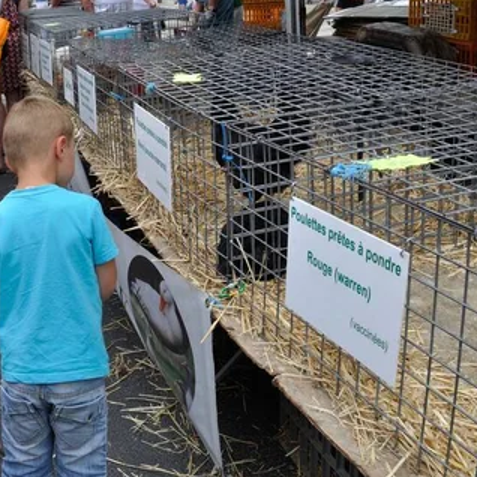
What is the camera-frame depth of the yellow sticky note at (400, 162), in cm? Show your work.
Opposite edges: (368, 165), (433, 159)
Actual size across the line of sight ≈ 18.2 cm
Size in the image = √((433 - 368)² + (165 - 159)²) = 65 px
Focal length ≈ 780 px
Depth = focal length · actual size / size in the image = 780 · 18.2 / 65 = 218.4 cm
